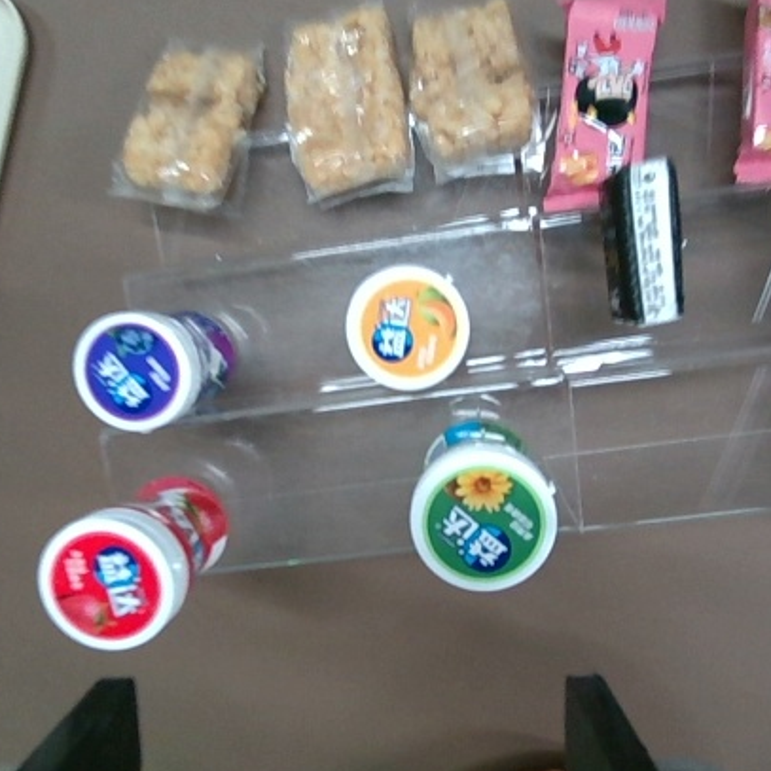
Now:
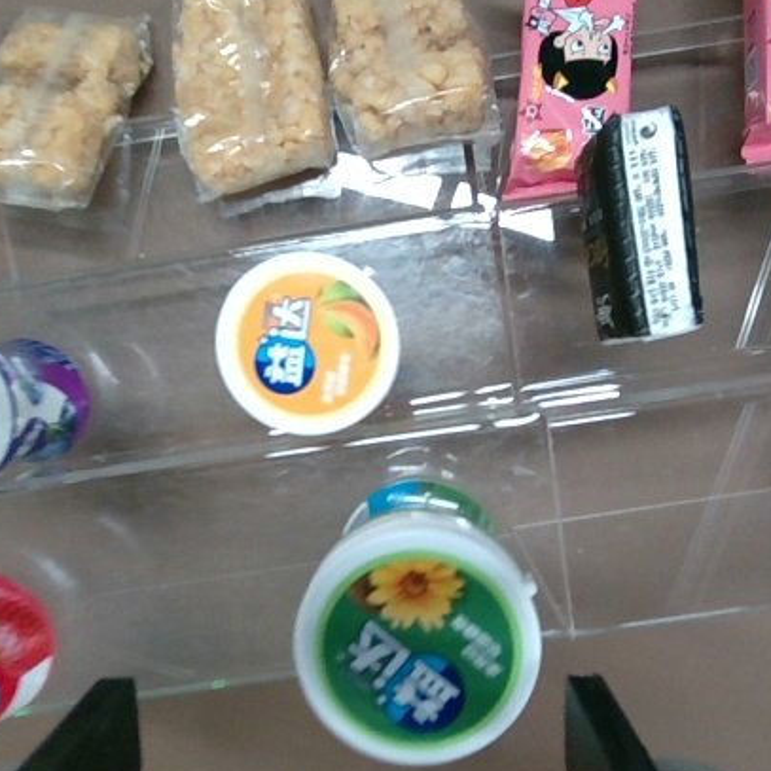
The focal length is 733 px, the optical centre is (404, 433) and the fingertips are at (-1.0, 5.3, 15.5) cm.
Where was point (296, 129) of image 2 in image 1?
[385, 149]
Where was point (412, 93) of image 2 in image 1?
[476, 122]
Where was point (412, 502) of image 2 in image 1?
[473, 437]
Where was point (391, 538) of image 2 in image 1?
[468, 457]
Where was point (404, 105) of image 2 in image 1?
[470, 132]
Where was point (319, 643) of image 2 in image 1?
[425, 517]
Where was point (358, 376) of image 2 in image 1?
[441, 350]
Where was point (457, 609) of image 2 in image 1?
[508, 500]
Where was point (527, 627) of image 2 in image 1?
[549, 512]
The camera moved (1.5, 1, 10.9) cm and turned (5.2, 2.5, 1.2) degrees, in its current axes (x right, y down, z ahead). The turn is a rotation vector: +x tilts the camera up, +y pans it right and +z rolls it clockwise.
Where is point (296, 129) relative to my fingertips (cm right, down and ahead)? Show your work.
Same point in image 1: (385, 149)
Lens distortion: small
Without the rotation = (385, 149) rotated by (-5.2, -2.5, -1.2) degrees = (349, 223)
Parallax in y = 223 - 129 = 94 px
Pixels from centre = 223 - 433 = -210 px
Depth = (focal length × move down - pixels from centre × move ahead) / parallax = (733 × 1 - (-210) × 10.9) / 94 = (733 - (-2289)) / 94 = 3022 / 94 = 32.1 cm
Right of the camera = (x - centre x) × depth / focal length = (296 - 404) × 32.1 / 733 = -4.7 cm
Down from the camera = (y - centre y) × depth / focal length = (129 - 433) × 32.1 / 733 = -13.3 cm
Offset = (right, down, depth) - fingertips = (-4.7, -13.3, 32.1) - (-1.0, 5.3, 15.5) = (-3.7, -18.6, 16.6) cm
Between the fingers? no
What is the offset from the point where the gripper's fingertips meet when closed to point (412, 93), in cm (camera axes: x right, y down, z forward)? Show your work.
Same point in image 1: (476, 122)
Lens distortion: small
Without the rotation = (476, 122) rotated by (-5.2, -2.5, -1.2) degrees = (436, 198)
Parallax in y = 198 - 93 = 105 px
Pixels from centre = 198 - 433 = -235 px
Depth = (focal length × move down - pixels from centre × move ahead) / parallax = (733 × 1 - (-235) × 10.9) / 105 = (733 - (-2561.5)) / 105 = 3294.5 / 105 = 31.4 cm
Right of the camera = (x - centre x) × depth / focal length = (412 - 404) × 31.4 / 733 = 0.3 cm
Down from the camera = (y - centre y) × depth / focal length = (93 - 433) × 31.4 / 733 = -14.6 cm
Offset = (right, down, depth) - fingertips = (0.3, -14.6, 31.4) - (-1.0, 5.3, 15.5) = (1.3, -19.9, 15.9) cm
Between the fingers? no
